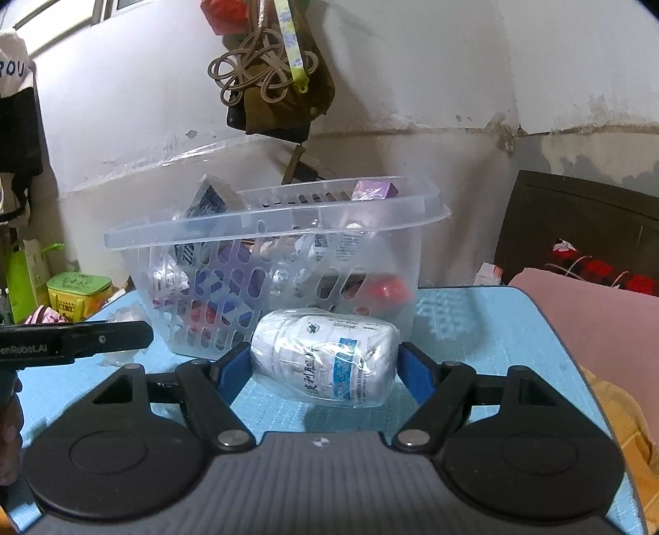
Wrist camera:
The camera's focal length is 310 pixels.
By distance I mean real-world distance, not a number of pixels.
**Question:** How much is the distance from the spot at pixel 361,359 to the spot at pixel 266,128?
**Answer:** Just about 0.74 metres.

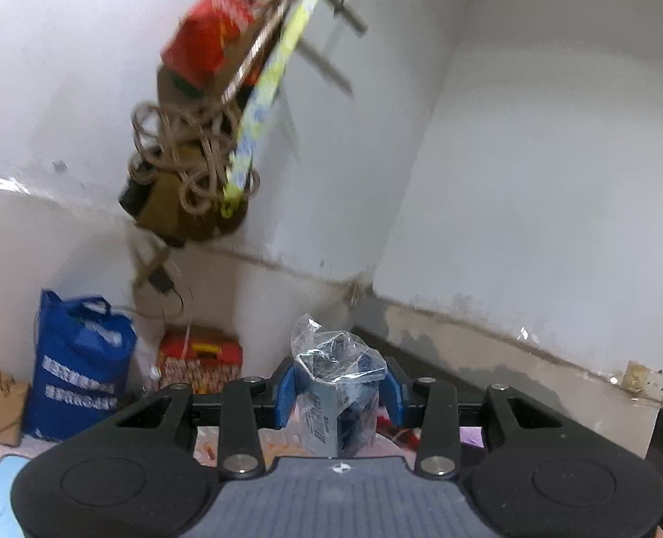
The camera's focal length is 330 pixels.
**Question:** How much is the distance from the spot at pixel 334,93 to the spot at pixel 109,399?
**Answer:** Just about 1.16 metres.

